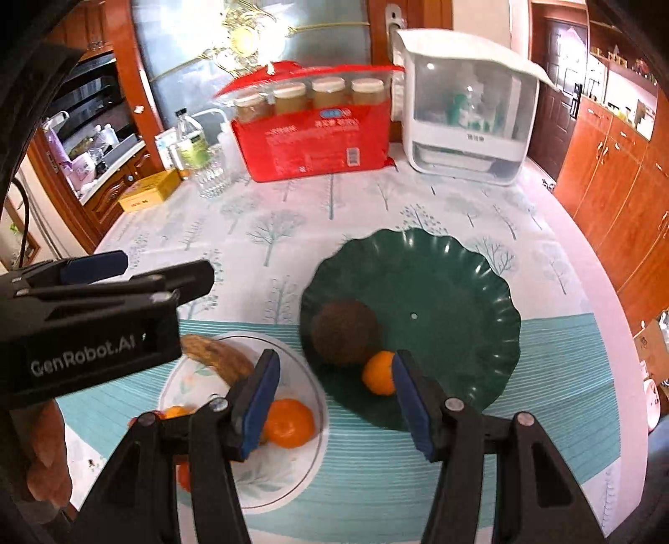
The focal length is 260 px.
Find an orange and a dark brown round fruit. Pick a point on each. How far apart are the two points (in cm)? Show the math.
Orange: at (377, 373), depth ≈ 20.7 cm
Dark brown round fruit: at (345, 329), depth ≈ 21.0 cm
Offset across the image ≈ 4.7 cm
Depth offset = 21.0 - 20.7 = 0.3 cm
Distance = sqrt(offset across the image^2 + depth offset^2) = sqrt(4.7^2 + 0.3^2) = 4.7 cm
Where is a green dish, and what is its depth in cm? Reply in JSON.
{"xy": [435, 295], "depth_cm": 27.9}
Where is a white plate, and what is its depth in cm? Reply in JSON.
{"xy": [275, 475], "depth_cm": 18.7}
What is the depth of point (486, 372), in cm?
20.7
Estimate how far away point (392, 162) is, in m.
0.484
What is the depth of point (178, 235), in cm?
41.4
